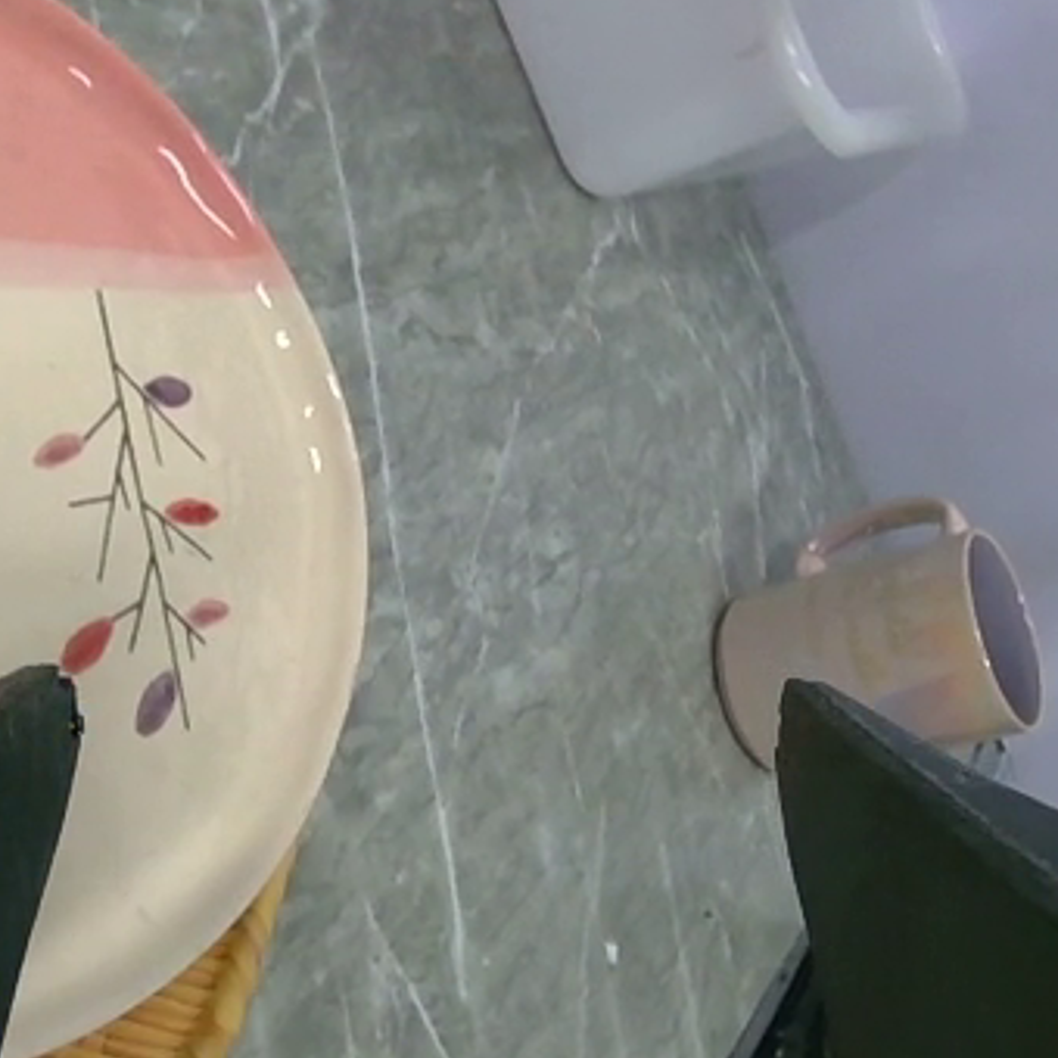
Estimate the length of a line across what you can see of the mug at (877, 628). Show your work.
Real span ≈ 13.4 cm
Endpoints: (712, 646), (1025, 612)
Span in pixels = √((1025 − 712)² + (646 − 612)²) = 315 px
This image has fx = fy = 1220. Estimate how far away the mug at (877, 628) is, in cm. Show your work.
Distance from the camera = focal length × real span ÷ span in pixels = 1220 × 13.4 ÷ 315 = 51.9 cm
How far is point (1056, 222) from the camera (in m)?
0.71
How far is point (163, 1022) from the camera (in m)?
0.24
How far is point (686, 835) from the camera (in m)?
0.49
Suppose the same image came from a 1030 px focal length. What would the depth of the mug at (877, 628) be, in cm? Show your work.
Distance from the camera = focal length × real span ÷ span in pixels = 1030 × 13.4 ÷ 315 = 43.8 cm
